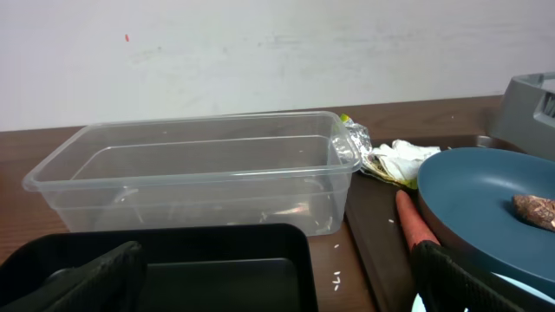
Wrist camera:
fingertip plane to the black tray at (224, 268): 13.0 cm
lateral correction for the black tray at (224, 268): Left
